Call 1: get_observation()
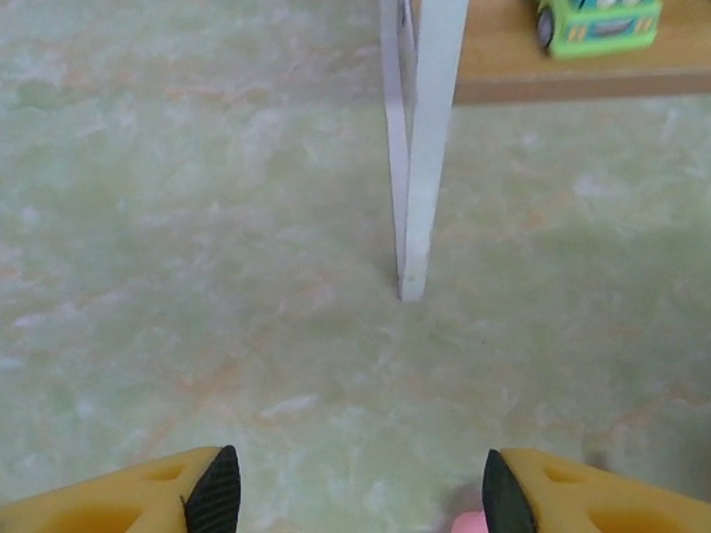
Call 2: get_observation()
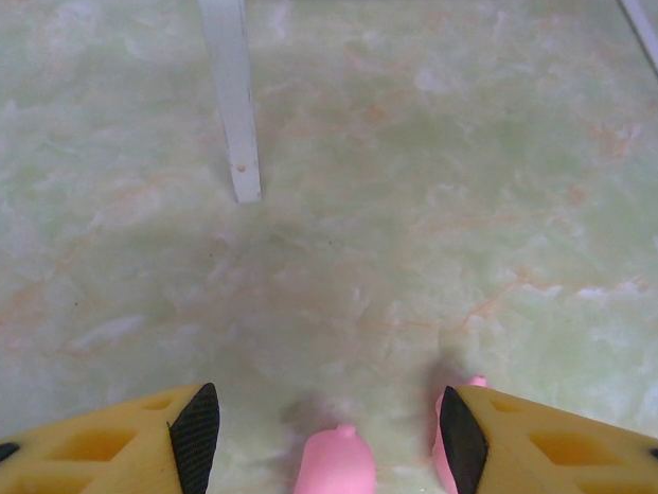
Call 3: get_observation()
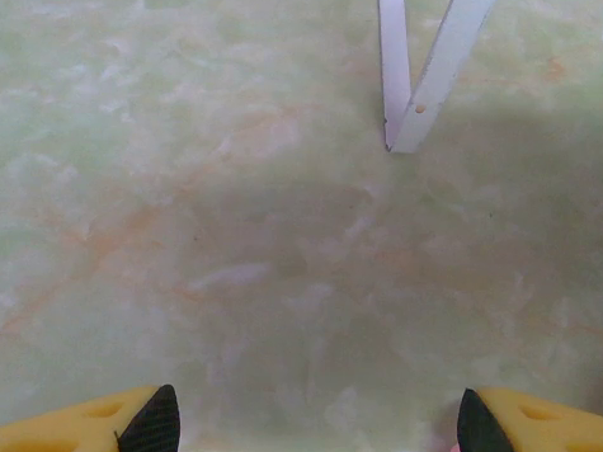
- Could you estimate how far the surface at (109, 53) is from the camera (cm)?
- 21.3cm
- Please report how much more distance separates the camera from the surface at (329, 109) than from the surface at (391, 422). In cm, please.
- 4.0cm
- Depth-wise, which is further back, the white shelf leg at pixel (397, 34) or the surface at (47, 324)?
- the white shelf leg at pixel (397, 34)
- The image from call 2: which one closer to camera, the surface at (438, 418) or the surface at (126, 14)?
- the surface at (438, 418)
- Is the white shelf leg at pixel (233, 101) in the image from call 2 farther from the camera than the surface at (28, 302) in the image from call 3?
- no
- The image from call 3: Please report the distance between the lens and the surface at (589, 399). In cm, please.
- 17.9cm
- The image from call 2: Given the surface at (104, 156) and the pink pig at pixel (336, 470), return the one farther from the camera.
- the surface at (104, 156)
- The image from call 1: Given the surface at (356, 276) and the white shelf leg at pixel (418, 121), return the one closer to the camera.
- the white shelf leg at pixel (418, 121)
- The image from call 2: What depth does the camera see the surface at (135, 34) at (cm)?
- 23.6cm
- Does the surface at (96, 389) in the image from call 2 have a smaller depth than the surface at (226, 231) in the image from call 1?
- yes
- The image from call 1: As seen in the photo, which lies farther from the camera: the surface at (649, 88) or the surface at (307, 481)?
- the surface at (307, 481)
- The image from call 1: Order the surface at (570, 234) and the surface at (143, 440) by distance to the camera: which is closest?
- the surface at (143, 440)
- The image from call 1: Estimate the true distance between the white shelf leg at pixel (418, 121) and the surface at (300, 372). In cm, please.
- 16.3cm
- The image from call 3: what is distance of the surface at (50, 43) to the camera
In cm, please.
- 21.3cm
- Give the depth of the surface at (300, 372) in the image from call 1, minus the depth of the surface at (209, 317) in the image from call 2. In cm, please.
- 10.1cm
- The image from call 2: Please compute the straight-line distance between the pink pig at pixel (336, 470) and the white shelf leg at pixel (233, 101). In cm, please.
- 13.4cm
